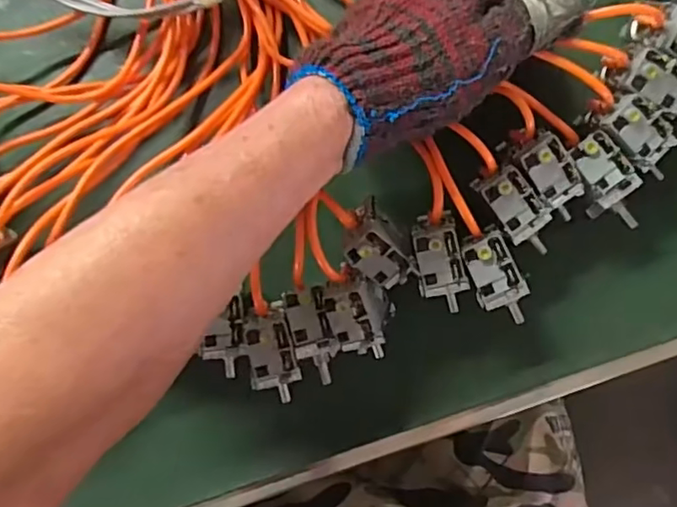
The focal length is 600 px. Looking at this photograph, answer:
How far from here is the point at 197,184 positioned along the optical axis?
254 millimetres

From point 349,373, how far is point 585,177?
0.189 metres

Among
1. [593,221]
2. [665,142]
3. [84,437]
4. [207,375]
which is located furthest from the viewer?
[207,375]

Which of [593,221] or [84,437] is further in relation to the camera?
[593,221]

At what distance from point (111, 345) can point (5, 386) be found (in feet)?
0.115

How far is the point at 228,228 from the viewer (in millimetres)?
248

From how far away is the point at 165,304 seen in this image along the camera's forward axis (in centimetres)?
24.3

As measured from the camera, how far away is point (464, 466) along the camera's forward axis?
0.417 meters

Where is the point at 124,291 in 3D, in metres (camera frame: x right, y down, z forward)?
(-0.080, 0.015, 0.238)

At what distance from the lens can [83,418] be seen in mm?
234

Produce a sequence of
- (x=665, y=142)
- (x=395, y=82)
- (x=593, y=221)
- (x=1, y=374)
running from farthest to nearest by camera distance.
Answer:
1. (x=593, y=221)
2. (x=665, y=142)
3. (x=395, y=82)
4. (x=1, y=374)

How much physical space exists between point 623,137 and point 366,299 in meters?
0.159

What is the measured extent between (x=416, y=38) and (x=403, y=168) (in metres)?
0.100

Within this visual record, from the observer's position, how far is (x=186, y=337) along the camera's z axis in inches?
10.09

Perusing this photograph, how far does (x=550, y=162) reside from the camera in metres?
0.303

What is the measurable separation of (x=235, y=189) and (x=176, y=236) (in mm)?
31

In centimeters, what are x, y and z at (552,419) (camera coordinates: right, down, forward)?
(16.9, 13.1, 45.8)

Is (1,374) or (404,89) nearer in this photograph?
(1,374)

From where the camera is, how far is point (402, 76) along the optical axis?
26.9 cm

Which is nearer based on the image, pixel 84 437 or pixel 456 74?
pixel 84 437

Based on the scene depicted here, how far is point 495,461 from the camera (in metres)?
0.417

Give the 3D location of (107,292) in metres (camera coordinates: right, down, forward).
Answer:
(-0.086, 0.015, 0.235)

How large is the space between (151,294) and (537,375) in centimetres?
22.7
